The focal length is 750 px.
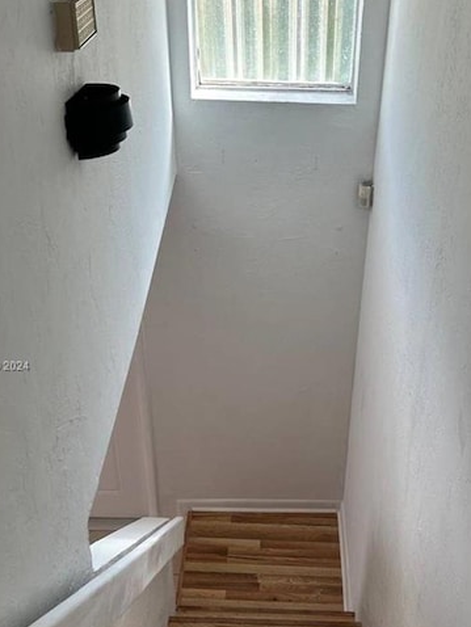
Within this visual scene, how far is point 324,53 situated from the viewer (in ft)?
12.4

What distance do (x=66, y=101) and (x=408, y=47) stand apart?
1651 mm

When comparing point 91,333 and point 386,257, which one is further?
point 386,257

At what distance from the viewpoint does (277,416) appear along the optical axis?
15.8 feet

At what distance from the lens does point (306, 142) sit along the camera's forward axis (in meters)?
3.92

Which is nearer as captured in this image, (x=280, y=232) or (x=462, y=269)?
(x=462, y=269)

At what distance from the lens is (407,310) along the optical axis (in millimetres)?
2660

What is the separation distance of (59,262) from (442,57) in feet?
4.28

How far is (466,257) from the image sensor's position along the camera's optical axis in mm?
1801

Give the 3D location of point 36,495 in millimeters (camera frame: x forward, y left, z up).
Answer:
(1497, 398, -365)

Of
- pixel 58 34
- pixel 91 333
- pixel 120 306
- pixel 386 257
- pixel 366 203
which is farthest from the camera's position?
pixel 366 203

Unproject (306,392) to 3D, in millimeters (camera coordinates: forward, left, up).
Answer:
(4723, -454, -509)

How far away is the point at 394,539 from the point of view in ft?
9.06

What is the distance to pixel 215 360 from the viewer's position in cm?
464

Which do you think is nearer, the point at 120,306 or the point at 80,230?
the point at 80,230

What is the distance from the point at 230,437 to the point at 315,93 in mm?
2239

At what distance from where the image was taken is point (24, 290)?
4.76 ft

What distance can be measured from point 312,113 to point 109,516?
2.89 metres

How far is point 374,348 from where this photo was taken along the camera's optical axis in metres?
3.62

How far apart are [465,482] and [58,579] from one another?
0.96 meters

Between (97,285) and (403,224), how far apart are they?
4.44ft

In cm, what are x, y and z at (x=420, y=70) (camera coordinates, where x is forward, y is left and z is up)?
(261, -64, 84)

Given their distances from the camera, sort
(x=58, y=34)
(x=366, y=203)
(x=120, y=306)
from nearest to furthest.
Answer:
(x=58, y=34) → (x=120, y=306) → (x=366, y=203)
